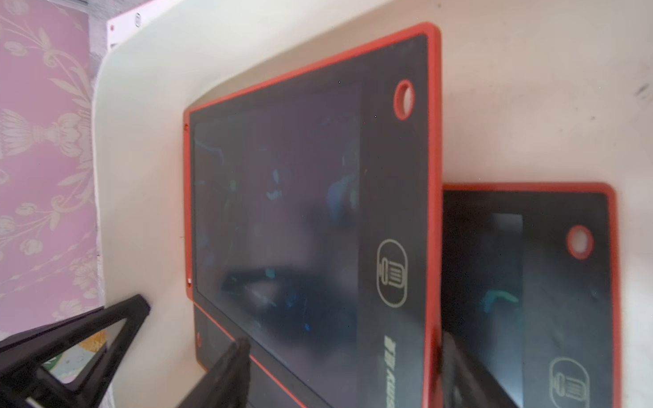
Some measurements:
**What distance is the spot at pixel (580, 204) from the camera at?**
4.0in.

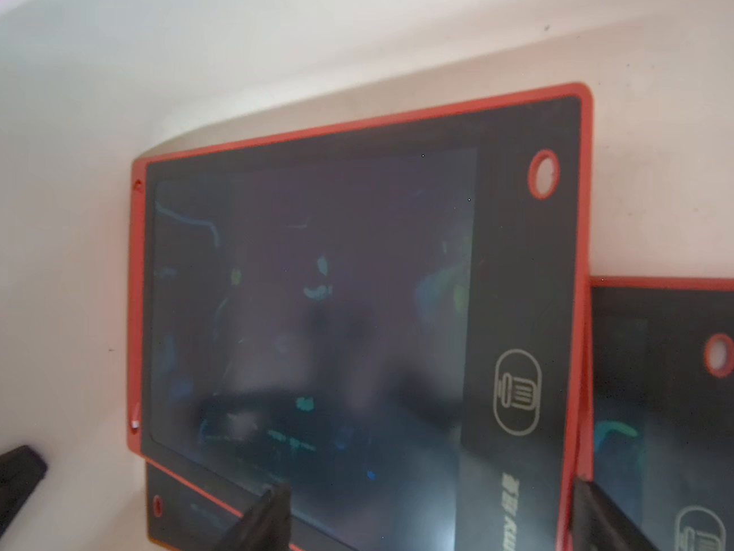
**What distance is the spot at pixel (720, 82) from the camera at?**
3.7in.

